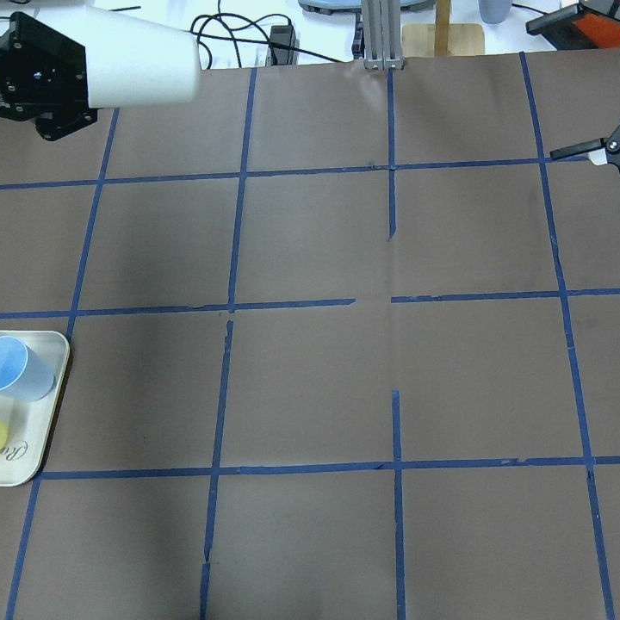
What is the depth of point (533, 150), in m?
0.985
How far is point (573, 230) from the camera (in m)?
0.914
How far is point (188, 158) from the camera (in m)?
1.009
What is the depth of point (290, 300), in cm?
89.3
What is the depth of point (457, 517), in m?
0.752
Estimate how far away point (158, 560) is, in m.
0.749
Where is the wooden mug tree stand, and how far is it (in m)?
(443, 38), 1.169 m
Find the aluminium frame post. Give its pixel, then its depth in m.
(381, 19), 0.971 m
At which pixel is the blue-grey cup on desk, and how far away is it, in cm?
(492, 11), 118.9 cm
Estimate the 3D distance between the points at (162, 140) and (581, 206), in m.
0.706
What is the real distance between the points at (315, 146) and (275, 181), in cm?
9.1
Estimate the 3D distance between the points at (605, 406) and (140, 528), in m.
0.625
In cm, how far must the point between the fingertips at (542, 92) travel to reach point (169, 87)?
29.6
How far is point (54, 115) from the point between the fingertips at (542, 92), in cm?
41.6
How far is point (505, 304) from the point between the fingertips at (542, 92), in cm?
45.6
